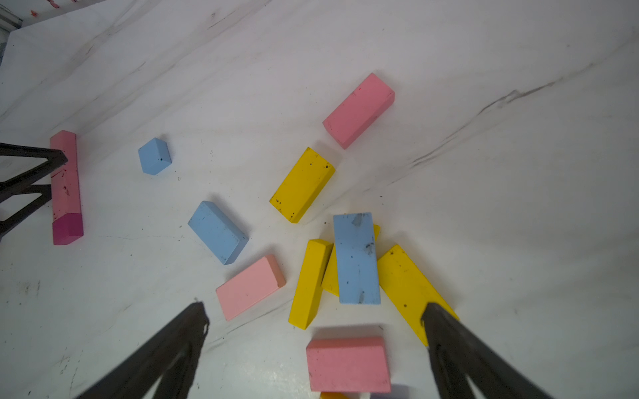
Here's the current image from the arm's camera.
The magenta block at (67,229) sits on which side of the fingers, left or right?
left
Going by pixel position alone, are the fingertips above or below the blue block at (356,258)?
below
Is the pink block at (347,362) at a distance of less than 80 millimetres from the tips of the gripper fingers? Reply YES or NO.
NO
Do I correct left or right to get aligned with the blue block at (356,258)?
right
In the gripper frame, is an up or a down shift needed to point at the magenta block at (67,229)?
down
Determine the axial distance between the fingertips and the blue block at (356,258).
63 millimetres
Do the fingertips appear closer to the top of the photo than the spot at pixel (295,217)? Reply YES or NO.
NO
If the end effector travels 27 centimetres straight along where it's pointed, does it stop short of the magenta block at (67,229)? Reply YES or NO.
NO
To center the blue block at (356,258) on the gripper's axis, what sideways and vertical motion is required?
right: 32 millimetres / down: 26 millimetres
